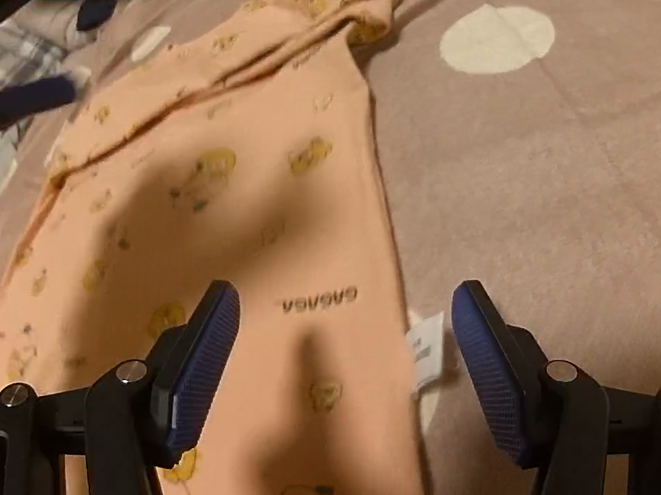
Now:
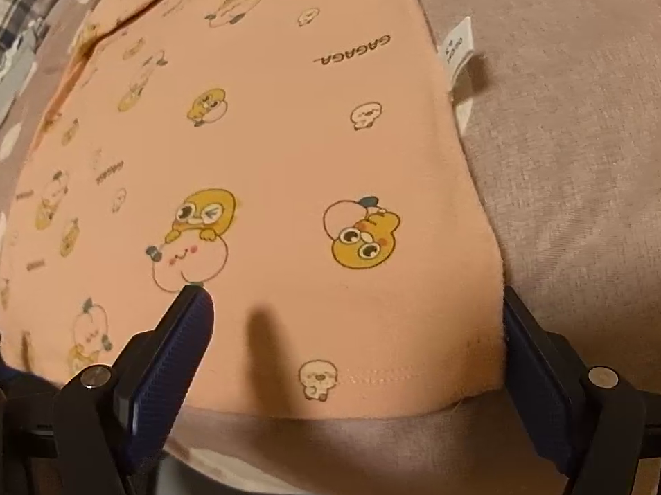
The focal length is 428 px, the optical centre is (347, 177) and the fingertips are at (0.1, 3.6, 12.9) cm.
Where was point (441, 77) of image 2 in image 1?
[406, 374]
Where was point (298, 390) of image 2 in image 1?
out of view
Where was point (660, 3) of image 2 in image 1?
out of view
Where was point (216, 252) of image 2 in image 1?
out of view
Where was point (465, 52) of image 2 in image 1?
[434, 370]
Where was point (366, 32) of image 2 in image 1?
[332, 276]
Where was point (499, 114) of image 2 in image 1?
[464, 418]
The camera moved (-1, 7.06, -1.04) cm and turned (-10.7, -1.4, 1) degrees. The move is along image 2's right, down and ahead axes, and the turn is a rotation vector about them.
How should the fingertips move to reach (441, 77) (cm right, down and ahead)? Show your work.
Same point in image 1: (406, 374)
Lens distortion: significant, but it mostly cancels in the depth
Without the rotation = (406, 374) rotated by (10.7, 1.4, -1) degrees = (415, 283)
Shift in y = 283 − 77 = 206 px
Pixels from centre = 283 − 177 = 106 px
Depth = (focal length × move down − pixels from centre × move ahead) / shift = (428 × 7.06 − 106 × (-1.04)) / 206 = (3021.68 − (-110.24)) / 206 = 3131.92 / 206 = 15.2 cm
Right of the camera ≈ 3.5 cm
Down from the camera ≈ -3.7 cm
Offset = (right, down, depth) − fingertips = (3.5, -3.7, 15.2) − (0.1, 3.6, 12.9) = (3.4, -7.3, 2.3) cm
Between the fingers? no
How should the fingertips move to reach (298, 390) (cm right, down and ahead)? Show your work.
Same point in image 1: out of view, so can't triangulate
Estimated depth ≈ 11.7 cm
Right of the camera ≈ -1.5 cm
Down from the camera ≈ 6.4 cm
Offset = (right, down, depth) − fingertips = (-1.5, 6.4, 11.7) − (0.1, 3.6, 12.9) = (-1.6, 2.8, -1.2) cm
Between the fingers? no
